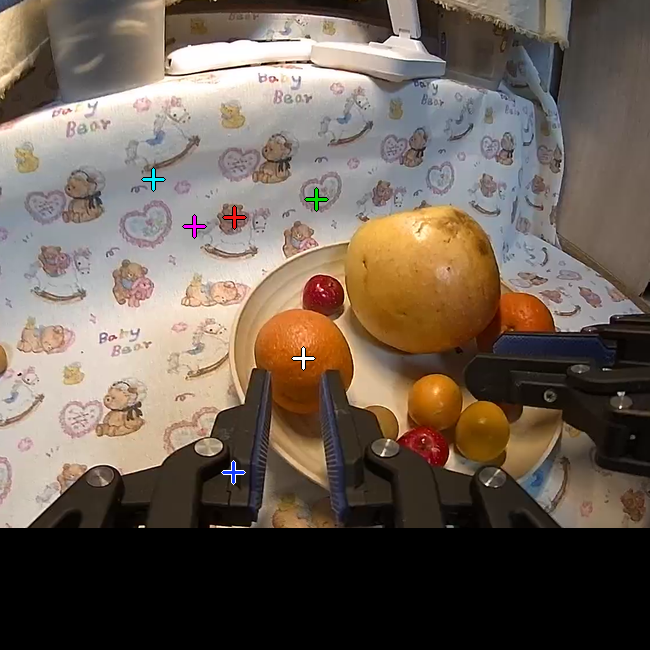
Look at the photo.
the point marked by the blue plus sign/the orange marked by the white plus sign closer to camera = point marked by the blue plus sign
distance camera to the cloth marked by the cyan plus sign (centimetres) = 20
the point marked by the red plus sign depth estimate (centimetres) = 25
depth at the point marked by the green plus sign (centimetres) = 27
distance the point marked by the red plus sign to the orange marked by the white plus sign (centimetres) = 14
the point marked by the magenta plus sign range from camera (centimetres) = 23
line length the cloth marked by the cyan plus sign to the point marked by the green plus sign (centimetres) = 12
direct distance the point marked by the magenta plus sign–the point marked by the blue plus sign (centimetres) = 19
